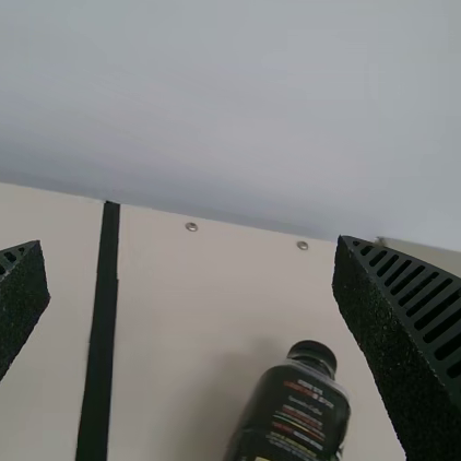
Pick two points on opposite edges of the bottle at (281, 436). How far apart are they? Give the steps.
Physical span ≈ 6.5 cm
Edges: (240, 422), (340, 457)
Span in the image = √((340 - 240)² + (457 - 422)²) = 106 px
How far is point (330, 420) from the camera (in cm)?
27.0
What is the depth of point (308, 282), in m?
0.484
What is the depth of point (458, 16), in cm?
42.2
